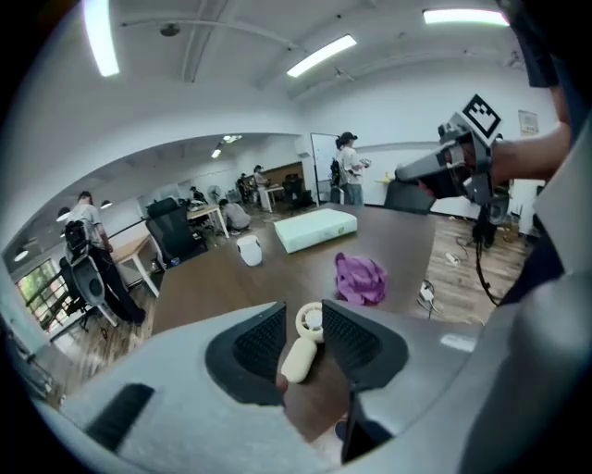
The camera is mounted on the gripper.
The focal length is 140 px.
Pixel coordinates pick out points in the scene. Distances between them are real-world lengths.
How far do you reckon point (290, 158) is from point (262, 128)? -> Roughly 1.58 m
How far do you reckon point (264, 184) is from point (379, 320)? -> Roughly 4.74 m
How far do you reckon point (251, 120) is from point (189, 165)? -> Roughly 3.31 m
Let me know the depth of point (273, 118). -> Roughly 2.80 m
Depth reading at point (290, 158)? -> Roughly 4.18 m
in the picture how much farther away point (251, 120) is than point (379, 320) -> Roughly 2.43 m
